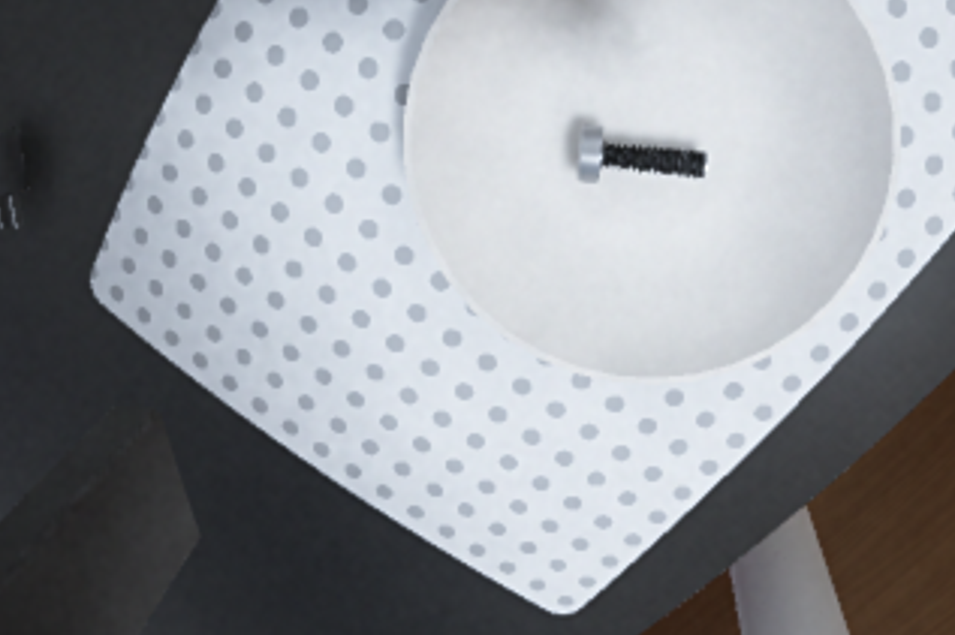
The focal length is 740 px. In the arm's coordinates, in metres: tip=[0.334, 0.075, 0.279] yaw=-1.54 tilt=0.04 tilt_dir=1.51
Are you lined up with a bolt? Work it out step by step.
Bolt: at (634, 157)
Going straight down, the gripper lands at: (611, 159)
Gap right in the picture ≈ 0.009 m
Gap up in the picture ≈ 0.001 m
Picture right, in the arm's axes = (cos(yaw), sin(yaw)) = (cos(-1.54), sin(-1.54)) = (0.031, -1.000)
Picture up, in the arm's axes = (-sin(yaw), cos(yaw)) = (1.000, 0.031)
Move = gap right · picture right + gap up · picture up = 0.009 · (0.031, -1.000) + 0.001 · (1.000, 0.031) = (0.001, -0.009) m
Target = tip + move = (0.334, 0.075) + (0.001, -0.009) = (0.335, 0.066) m
Distance to move = √(0.001² + (-0.009)²) = 0.009 m
Lined up (within 0.02 m)? 0.009 < 0.02, so yes
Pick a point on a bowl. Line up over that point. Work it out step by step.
Bowl: at (667, 73)
Going straight down, the gripper lands at: (611, 159)
Gap right in the picture ≈ 0.022 m
Gap up in the picture ≈ 0.032 m
Picture right, in the arm's axes = (cos(yaw), sin(yaw)) = (cos(-1.54), sin(-1.54)) = (0.031, -1.000)
Picture up, in the arm's axes = (-sin(yaw), cos(yaw)) = (1.000, 0.031)
Move = gap right · picture right + gap up · picture up = 0.022 · (0.031, -1.000) + 0.032 · (1.000, 0.031) = (0.033, -0.021) m
Target = tip + move = (0.334, 0.075) + (0.033, -0.021) = (0.367, 0.054) m
Distance to move = √(0.033² + (-0.021)²) = 0.039 m
Lined up before moving (within 0.02 m)? 0.039 ≥ 0.02, so no
